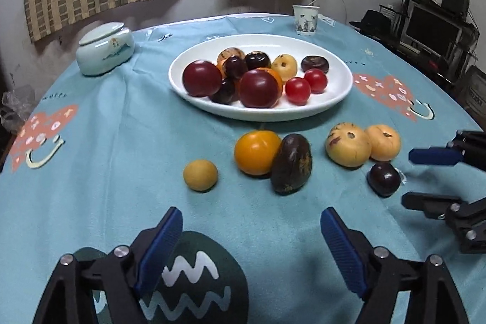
Prompt: Teleop here, how wide is the small round yellow fruit at (199,174) so I can set the jaws? Use cm.
Response: 2.7 cm

Prompt: distance camera the orange fruit at (255,150)
Use cm.
Response: 16.1 cm

Prompt: Estimate depth: the dark brown fruit at (291,166). Use cm.
Response: 14.7 cm

Prompt: Length of the dark brown fruit at (291,166) (longest side)? Use cm.
Response: 4.7 cm

